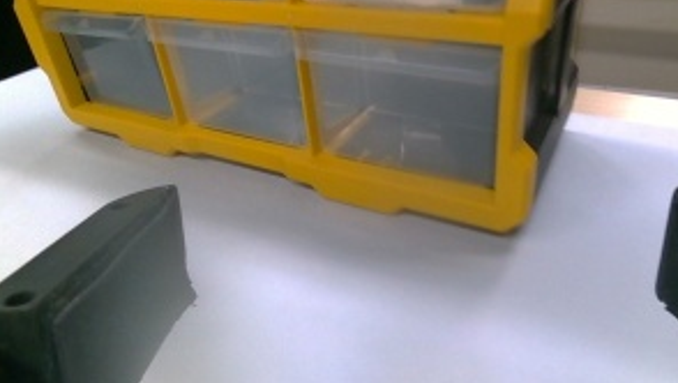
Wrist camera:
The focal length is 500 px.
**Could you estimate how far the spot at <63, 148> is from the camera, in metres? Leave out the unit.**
0.425

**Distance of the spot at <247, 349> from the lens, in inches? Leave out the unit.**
8.9

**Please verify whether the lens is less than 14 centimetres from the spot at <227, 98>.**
Nope

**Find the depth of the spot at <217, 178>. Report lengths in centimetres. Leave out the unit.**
35.6

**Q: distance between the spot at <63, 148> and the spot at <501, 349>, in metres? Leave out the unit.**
0.379

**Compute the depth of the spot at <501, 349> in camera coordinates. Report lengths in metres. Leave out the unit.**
0.208

